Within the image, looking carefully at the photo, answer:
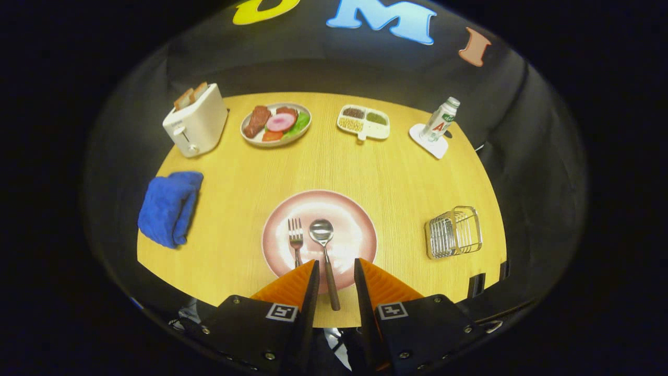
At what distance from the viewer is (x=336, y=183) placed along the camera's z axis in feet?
1.197

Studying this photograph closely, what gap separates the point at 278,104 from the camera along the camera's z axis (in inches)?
17.63

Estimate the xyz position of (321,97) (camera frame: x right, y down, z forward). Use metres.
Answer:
(-0.064, -0.427, 0.556)

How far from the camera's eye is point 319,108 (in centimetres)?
51.5

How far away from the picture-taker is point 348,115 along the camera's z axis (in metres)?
0.488

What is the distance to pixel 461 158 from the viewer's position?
0.499 m

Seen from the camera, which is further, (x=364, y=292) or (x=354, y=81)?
(x=354, y=81)

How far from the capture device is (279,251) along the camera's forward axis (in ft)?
0.866

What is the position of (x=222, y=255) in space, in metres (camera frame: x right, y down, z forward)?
(-0.214, 0.128, 0.246)

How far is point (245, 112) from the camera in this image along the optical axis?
0.464 metres

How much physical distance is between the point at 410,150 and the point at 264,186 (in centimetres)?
41.3

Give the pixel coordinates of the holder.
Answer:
(453, 232)

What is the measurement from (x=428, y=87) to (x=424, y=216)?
611 millimetres

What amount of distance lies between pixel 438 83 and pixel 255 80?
0.734m

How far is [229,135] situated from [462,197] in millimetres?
709

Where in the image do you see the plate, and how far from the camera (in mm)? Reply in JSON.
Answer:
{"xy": [355, 219], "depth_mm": 312}

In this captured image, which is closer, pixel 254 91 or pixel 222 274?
pixel 222 274

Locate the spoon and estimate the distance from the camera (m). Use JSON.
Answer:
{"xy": [323, 239], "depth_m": 0.288}

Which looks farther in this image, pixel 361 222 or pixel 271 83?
pixel 271 83

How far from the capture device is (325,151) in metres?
0.410
